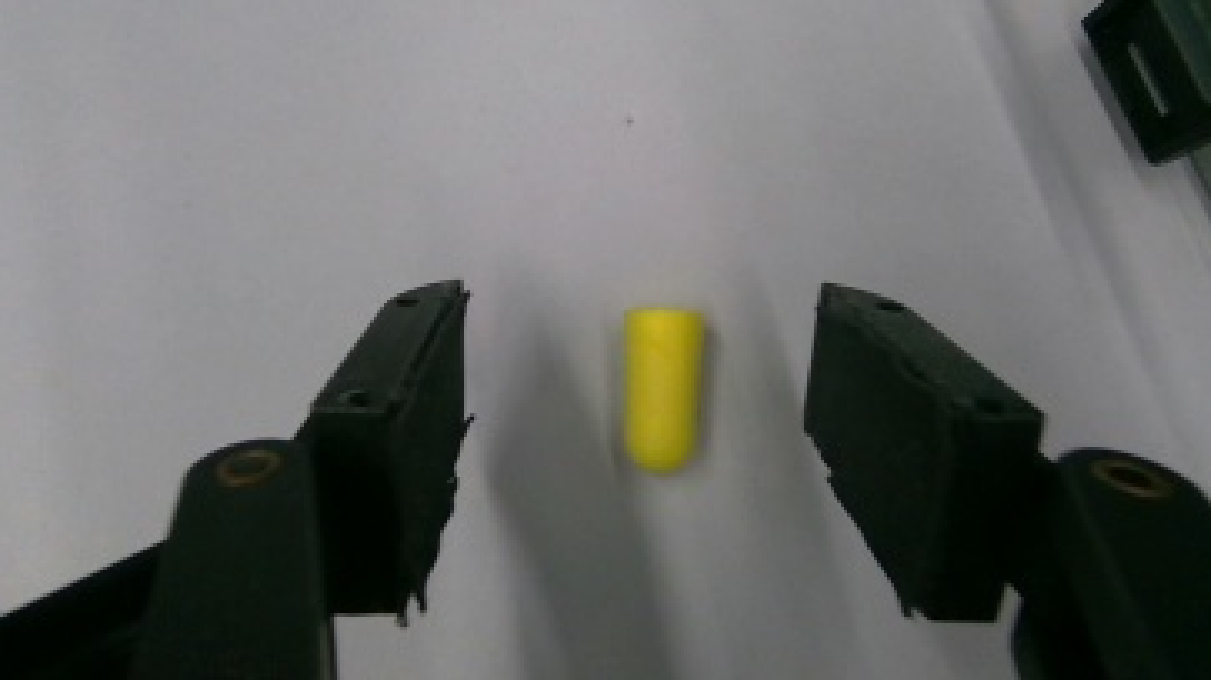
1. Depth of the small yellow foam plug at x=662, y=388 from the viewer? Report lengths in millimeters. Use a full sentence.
In this image, the depth of the small yellow foam plug at x=662, y=388 is roughly 107 mm.
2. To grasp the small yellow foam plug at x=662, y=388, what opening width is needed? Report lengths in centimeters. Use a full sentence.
Width-wise, the small yellow foam plug at x=662, y=388 comes in at 1.1 cm.
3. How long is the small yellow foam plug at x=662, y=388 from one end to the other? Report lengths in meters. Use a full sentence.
The longest side of the small yellow foam plug at x=662, y=388 is approximately 0.024 m.
